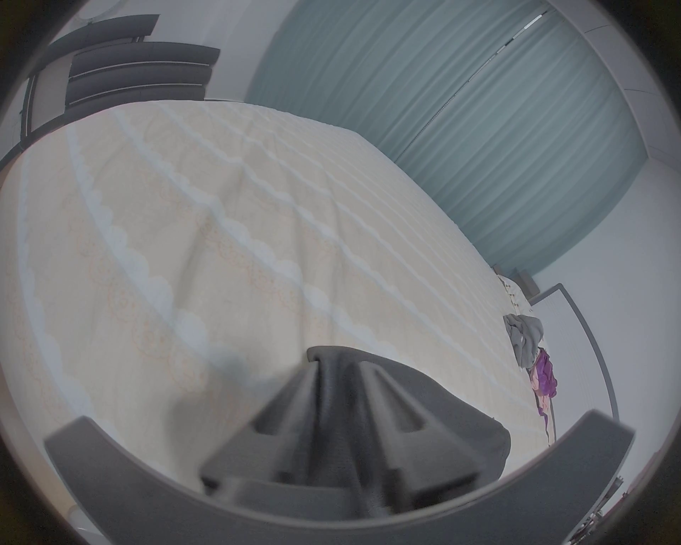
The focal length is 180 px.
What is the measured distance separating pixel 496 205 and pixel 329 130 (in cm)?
140.8

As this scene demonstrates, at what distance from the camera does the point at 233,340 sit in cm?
9.3

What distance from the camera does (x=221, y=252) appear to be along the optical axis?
116mm

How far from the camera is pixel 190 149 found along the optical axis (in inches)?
5.77

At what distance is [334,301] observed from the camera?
6.04 inches

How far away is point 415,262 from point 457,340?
144 mm

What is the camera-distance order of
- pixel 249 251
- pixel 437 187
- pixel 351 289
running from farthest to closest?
1. pixel 437 187
2. pixel 351 289
3. pixel 249 251

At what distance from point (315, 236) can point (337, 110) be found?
1623 mm

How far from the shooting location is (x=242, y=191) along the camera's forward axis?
16.0 cm

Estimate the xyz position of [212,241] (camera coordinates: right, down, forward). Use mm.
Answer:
(-92, -23, 116)

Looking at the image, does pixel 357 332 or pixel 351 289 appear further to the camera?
pixel 351 289

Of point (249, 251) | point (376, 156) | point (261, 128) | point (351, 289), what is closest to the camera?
point (249, 251)

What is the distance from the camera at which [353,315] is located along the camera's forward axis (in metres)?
0.16

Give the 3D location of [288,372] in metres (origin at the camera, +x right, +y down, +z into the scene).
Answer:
(-0.031, 0.060, 0.101)

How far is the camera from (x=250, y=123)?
26.4 centimetres

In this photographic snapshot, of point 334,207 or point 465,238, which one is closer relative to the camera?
point 334,207

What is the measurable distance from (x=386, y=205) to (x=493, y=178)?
55.42 inches

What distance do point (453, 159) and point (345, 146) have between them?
1.08 metres

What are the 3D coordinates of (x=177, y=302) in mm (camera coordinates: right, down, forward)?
(-92, 17, 83)

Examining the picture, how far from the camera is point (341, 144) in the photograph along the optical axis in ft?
1.77

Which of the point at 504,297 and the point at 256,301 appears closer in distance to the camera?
the point at 256,301

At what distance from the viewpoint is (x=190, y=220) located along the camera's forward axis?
11.2 cm

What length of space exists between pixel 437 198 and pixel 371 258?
1464mm
